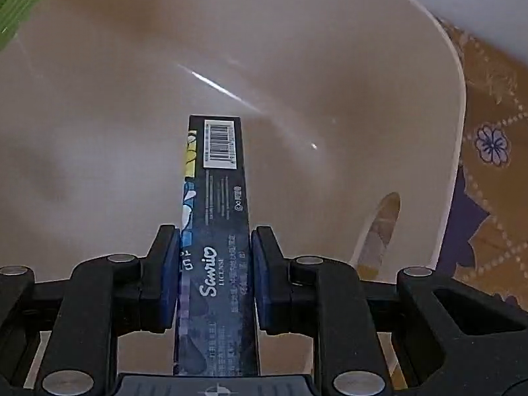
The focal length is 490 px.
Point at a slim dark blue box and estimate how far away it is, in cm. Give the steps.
Position in the image: (216, 178)
Edges: (180, 245), (250, 248)
Size in the image = √((250 − 180)² + (248 − 245)²) = 70 px
True size ≈ 1.7 cm
Depth = focal length × true size ÷ size in the image = 490 × 1.7 ÷ 70 = 11.9 cm
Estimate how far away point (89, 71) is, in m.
0.250
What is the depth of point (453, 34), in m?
0.310
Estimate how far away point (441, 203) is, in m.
0.134
